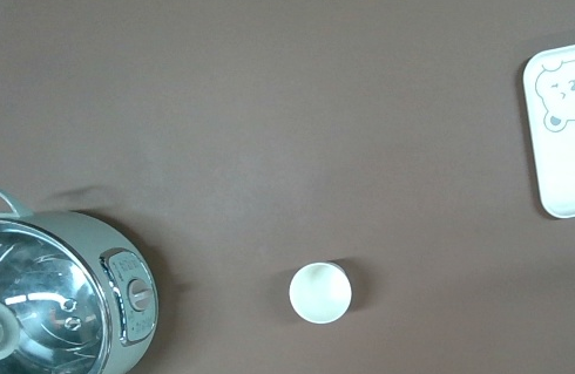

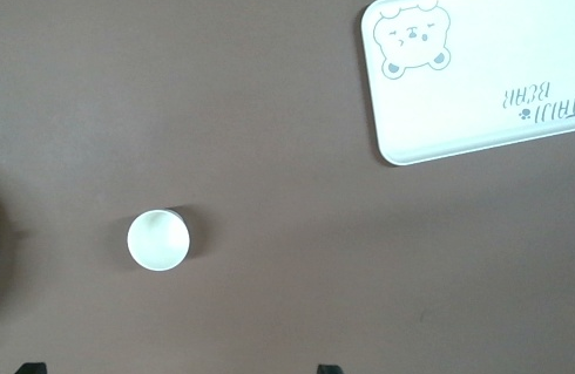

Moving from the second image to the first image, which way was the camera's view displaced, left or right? left
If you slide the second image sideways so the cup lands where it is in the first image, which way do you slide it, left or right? right
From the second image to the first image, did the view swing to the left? yes
